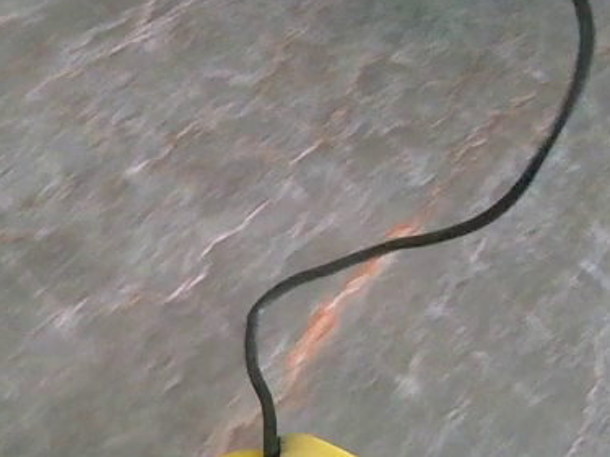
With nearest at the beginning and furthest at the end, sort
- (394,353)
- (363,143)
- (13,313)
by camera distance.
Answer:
(13,313) → (394,353) → (363,143)

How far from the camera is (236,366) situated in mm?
139

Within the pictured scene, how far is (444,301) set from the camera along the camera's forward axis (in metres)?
0.16

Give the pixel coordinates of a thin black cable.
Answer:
(526, 181)

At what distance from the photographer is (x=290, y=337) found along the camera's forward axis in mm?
146

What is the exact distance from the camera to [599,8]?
0.23 meters

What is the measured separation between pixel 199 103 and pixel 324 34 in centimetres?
4.6

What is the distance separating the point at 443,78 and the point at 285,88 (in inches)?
1.98

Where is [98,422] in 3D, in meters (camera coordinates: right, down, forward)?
(-0.042, 0.039, 0.126)

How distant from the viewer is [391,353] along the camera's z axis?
0.499ft

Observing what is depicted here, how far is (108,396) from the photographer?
0.13m

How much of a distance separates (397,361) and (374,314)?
1.2cm

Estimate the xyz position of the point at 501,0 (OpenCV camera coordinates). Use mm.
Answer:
(64, -75, 214)

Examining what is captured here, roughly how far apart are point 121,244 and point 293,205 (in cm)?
4.3

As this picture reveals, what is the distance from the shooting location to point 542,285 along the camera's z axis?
0.17 metres

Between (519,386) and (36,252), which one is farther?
(519,386)

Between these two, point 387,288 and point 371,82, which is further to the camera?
point 371,82

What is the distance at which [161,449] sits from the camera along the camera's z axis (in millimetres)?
128
